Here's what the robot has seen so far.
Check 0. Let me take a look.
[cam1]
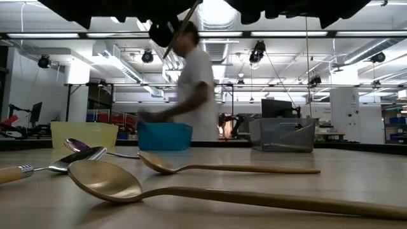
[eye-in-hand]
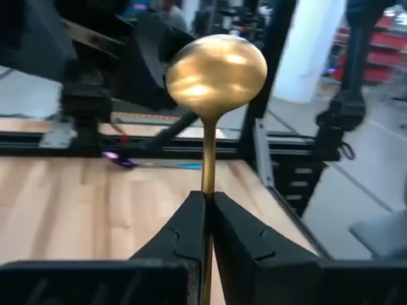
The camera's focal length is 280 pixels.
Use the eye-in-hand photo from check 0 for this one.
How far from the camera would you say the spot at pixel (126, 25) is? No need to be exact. 0.18 m.
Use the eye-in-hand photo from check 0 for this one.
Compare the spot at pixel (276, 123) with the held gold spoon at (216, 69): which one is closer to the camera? The held gold spoon at (216, 69).
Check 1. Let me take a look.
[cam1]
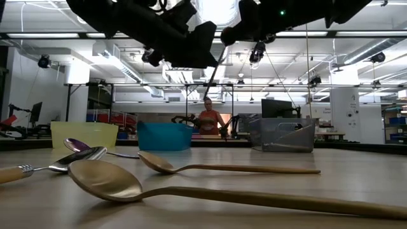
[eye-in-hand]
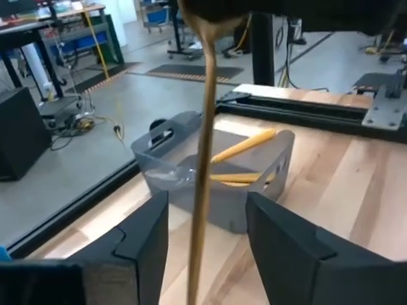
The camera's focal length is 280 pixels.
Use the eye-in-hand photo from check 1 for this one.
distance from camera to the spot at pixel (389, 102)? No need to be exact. 0.52 m.
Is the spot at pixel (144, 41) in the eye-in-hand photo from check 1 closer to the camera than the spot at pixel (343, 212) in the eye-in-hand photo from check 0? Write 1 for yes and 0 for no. 0
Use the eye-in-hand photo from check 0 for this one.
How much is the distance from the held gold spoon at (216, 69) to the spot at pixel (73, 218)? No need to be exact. 0.38 m.
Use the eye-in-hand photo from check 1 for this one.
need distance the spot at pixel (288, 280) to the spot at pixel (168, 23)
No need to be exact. 6.33 m.
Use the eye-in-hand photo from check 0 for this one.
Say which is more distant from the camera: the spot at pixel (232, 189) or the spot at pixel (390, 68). The spot at pixel (390, 68).
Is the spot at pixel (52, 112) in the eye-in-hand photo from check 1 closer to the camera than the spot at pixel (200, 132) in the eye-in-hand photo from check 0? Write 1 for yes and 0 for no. 0
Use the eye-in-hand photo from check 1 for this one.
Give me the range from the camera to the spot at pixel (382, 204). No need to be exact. 0.35 m.
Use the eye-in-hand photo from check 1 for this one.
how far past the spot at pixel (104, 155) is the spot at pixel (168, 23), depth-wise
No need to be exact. 3.51 m.
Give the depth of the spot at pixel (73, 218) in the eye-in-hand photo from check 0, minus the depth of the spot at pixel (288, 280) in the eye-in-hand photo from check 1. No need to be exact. 0.32 m.
